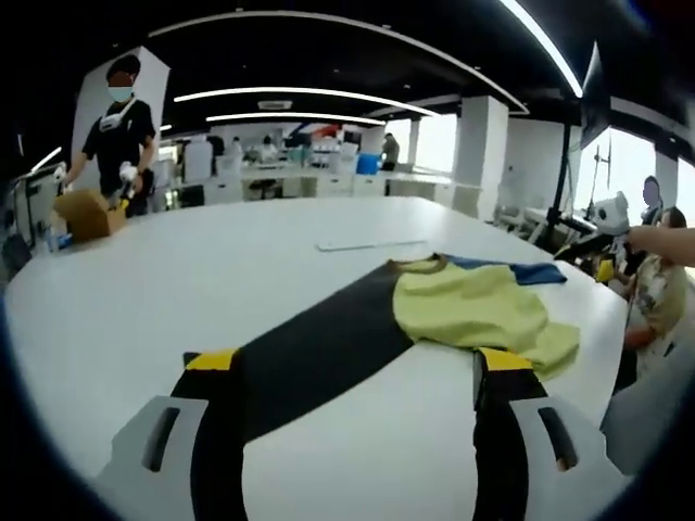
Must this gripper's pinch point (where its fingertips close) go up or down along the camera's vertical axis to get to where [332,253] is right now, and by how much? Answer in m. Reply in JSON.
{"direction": "up", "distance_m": 0.054}

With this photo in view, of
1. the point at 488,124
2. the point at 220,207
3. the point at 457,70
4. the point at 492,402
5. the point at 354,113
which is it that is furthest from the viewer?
the point at 354,113

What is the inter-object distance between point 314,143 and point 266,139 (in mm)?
1348

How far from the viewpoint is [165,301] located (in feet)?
0.887

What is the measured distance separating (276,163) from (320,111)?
2.408 meters

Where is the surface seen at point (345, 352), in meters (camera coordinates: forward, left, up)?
(0.241, 0.013, -0.108)

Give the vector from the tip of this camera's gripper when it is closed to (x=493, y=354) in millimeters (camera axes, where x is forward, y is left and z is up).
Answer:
(-33, -70, 2)

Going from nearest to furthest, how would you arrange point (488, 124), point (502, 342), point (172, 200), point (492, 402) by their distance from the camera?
1. point (492, 402)
2. point (502, 342)
3. point (172, 200)
4. point (488, 124)

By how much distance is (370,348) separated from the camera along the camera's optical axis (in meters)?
0.248

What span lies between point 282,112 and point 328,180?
4.932 m

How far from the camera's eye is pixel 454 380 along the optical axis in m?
0.206

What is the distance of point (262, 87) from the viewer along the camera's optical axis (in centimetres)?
357.9

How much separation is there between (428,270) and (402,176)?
9.604 ft

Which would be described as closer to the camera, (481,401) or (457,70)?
(481,401)

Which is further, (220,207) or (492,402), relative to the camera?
(220,207)

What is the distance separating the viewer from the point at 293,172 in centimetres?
252.7

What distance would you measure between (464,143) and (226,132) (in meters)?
6.341

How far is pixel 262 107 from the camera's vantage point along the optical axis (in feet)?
16.591

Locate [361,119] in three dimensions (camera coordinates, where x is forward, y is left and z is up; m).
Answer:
(6.139, -0.108, 4.083)

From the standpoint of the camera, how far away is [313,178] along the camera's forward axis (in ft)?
7.844

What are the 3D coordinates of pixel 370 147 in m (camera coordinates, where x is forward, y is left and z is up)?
(6.494, -0.406, 3.287)

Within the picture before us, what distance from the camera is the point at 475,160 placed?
12.201 ft

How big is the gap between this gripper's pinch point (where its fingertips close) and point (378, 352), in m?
0.136

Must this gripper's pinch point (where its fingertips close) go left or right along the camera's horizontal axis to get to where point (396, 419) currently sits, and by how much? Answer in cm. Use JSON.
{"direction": "right", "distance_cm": 3.8}

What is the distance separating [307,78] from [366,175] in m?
3.158

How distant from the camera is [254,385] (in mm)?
183

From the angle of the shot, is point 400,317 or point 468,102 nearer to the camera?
point 400,317
